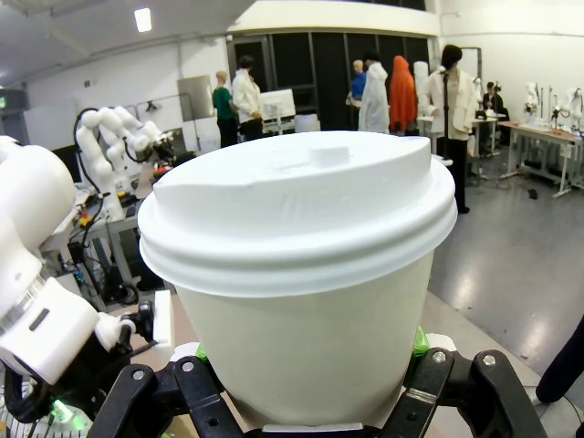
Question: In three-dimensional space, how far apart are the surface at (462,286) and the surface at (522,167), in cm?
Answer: roughly 347.6 cm

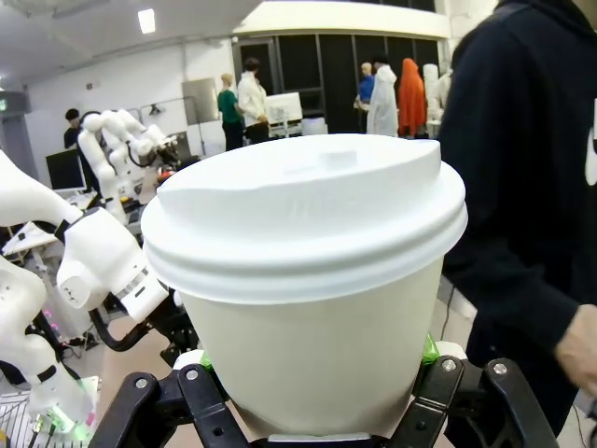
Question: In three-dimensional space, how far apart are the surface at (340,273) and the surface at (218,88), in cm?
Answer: roughly 645.3 cm

